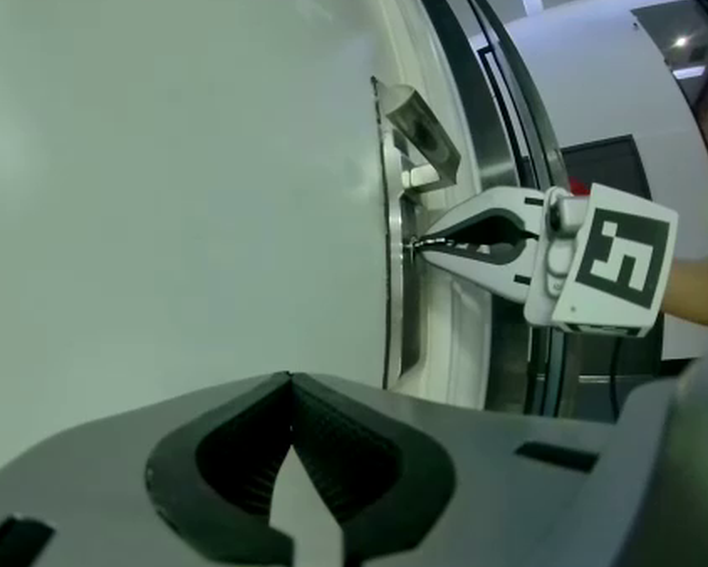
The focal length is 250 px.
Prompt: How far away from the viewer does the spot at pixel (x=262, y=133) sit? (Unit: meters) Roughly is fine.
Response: Approximately 0.13 m.

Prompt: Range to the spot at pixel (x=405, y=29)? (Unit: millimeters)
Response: Approximately 316 mm.

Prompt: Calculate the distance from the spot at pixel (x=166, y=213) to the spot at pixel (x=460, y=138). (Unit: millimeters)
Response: Approximately 399 mm.

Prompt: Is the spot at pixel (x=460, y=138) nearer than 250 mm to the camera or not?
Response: No.

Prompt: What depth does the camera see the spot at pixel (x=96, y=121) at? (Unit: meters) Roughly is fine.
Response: Approximately 0.06 m.

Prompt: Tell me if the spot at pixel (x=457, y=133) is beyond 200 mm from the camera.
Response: Yes.

